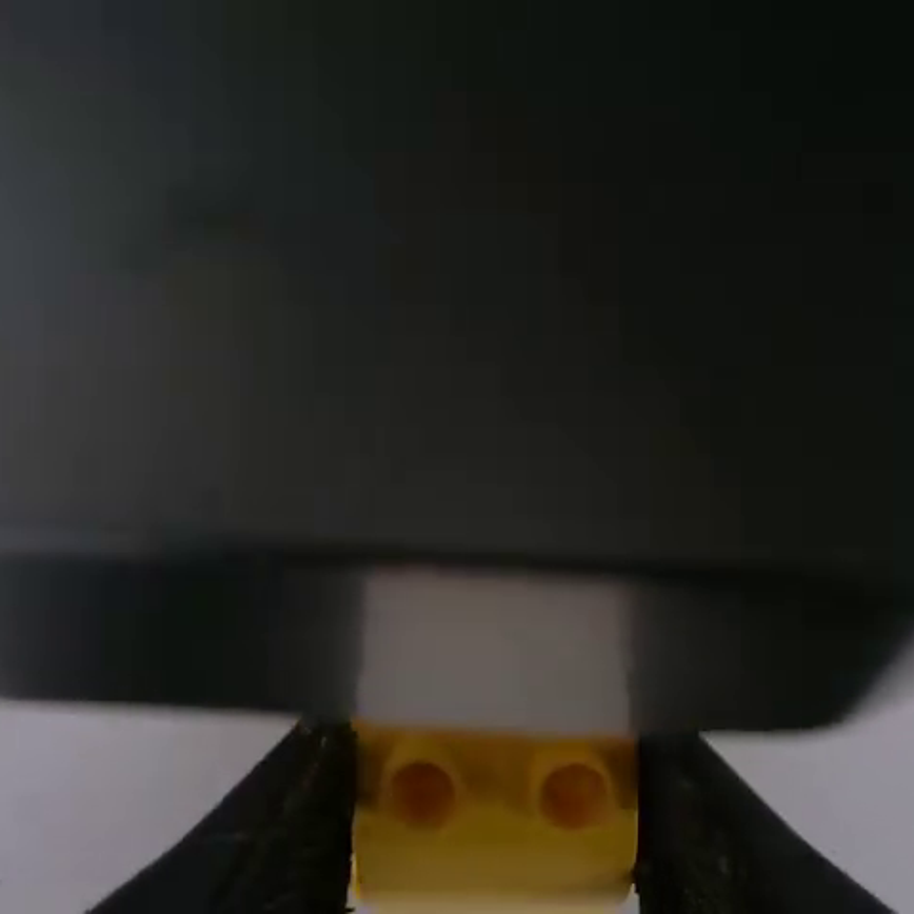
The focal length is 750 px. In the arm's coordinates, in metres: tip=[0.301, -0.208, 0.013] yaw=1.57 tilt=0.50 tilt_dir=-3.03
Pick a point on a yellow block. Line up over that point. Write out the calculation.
Yellow block: at (507, 819)
Spot straight below the gripper: (486, 733)
Error right in the image: about 0.003 m
Error up in the image: about -0.005 m
Image right, in the arm's axes = (cos(yaw), sin(yaw)) = (cos(1.57), sin(1.57)) = (0.001, 1.000)
Image up, in the arm's axes = (-sin(yaw), cos(yaw)) = (-1.000, 0.001)
Move = error right * image right + error up * image up = 0.003 * (0.001, 1.000) + (-0.005) * (-1.000, 0.001) = (0.005, 0.003) m
Target = tip + move = (0.301, -0.208) + (0.005, 0.003) = (0.306, -0.205) m
Distance to move = sqrt(0.005^2 + 0.003^2) = 0.006 m
Lined up before the move (within 0.02 m)? 0.006 < 0.02, so yes
